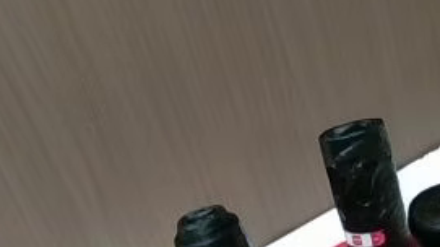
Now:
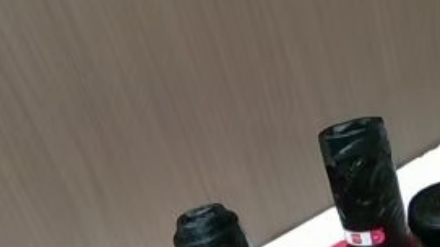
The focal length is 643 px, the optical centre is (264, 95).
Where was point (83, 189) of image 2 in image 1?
[84, 190]
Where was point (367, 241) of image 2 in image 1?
[368, 242]
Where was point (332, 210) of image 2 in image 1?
[332, 211]
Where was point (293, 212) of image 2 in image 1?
[293, 213]
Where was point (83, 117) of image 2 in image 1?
[84, 118]
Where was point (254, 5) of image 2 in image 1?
[254, 6]
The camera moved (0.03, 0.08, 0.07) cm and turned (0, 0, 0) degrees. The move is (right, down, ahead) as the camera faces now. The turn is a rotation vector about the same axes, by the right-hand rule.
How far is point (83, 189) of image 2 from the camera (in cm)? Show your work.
In image 1: (84, 190)
Lens distortion: small
With the camera's turn undone = (84, 190) rotated by (0, 0, 0) degrees = (84, 190)
Shift in x = 84 - 83 = 1 px, too small to triangulate
Depth ≈ 54.9 cm
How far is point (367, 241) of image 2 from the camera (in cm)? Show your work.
In image 1: (368, 242)
Lens distortion: small
With the camera's turn undone = (368, 242) rotated by (0, 0, 0) degrees = (368, 242)
Shift in x = 368 - 367 = 1 px, too small to triangulate
Depth ≈ 43.6 cm
